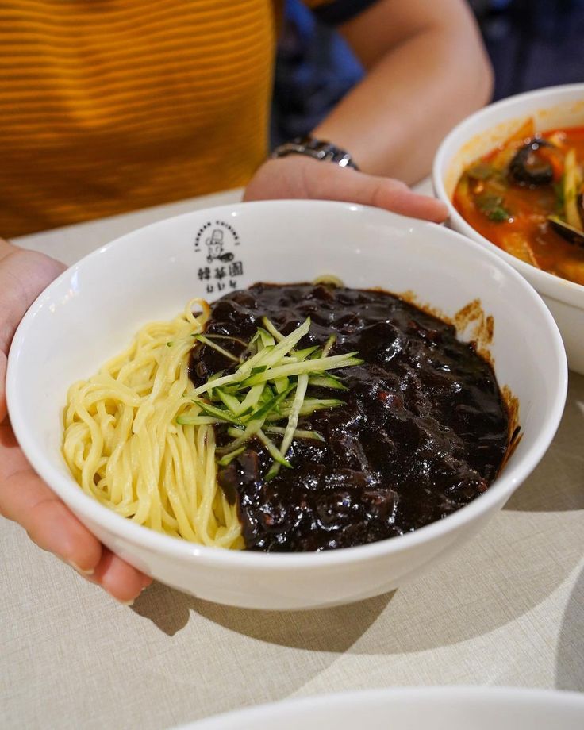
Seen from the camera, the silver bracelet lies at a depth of 0.54 meters.
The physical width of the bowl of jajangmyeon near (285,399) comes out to 0.22 meters.
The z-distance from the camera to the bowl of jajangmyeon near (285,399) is 0.38 meters.
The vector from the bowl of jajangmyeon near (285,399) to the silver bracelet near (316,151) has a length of 0.20 meters.
